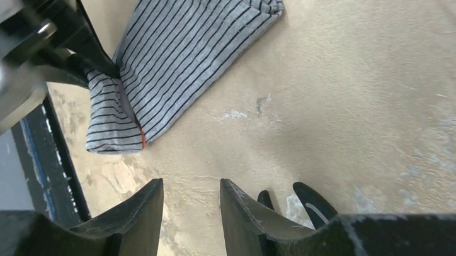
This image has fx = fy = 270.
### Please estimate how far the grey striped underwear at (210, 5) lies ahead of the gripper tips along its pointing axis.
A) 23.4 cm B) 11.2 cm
B)

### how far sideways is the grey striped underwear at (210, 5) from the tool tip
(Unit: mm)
right 15 mm

